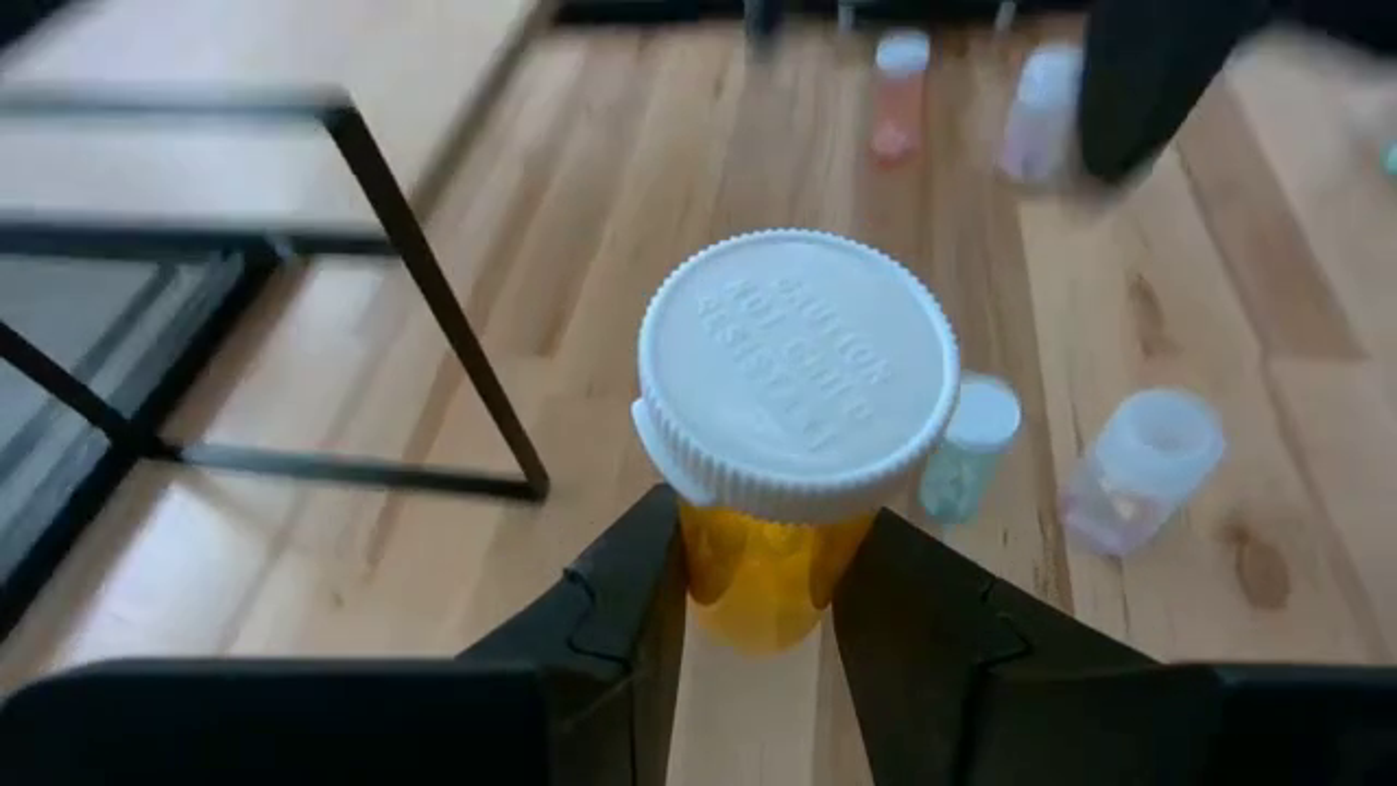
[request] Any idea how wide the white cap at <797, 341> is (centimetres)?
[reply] 2.8
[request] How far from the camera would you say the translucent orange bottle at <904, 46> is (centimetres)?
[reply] 36.3
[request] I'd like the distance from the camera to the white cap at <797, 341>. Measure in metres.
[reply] 0.064
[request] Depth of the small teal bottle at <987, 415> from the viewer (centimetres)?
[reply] 22.8
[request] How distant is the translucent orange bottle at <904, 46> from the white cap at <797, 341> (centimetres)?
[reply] 36.1
